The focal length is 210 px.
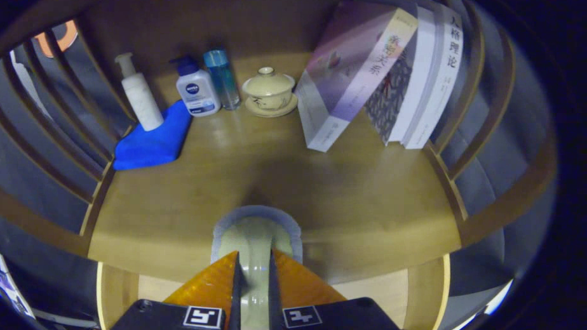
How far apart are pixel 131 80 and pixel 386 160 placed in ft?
1.380

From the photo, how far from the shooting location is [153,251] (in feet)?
0.589

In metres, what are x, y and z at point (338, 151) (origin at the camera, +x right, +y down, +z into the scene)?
(0.063, -0.021, 0.278)

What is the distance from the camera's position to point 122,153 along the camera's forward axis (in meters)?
0.249

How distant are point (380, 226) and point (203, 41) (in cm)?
38.9

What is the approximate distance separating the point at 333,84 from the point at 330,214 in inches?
6.93

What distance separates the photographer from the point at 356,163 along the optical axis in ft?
0.870

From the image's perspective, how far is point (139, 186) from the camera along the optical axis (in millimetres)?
239

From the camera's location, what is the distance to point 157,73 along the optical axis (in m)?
0.270

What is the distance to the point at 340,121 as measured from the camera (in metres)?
0.236

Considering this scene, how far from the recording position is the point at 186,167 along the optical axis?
10.37 inches

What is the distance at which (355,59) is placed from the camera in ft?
0.610

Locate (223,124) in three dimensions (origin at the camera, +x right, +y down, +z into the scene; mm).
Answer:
(-116, -79, 323)

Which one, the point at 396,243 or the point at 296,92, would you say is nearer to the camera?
the point at 396,243

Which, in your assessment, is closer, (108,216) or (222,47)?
(108,216)

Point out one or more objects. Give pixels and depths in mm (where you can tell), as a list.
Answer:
- blue cloth (153, 140): 270 mm
- wooden countertop (366, 194): 234 mm
- white pump bottle (140, 95): 255 mm
- lidded tea bowl (269, 91): 277 mm
- open drawer (378, 292)
- pale ceramic cup (255, 234)

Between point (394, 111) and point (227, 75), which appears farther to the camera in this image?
point (227, 75)

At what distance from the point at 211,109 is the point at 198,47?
0.132 m
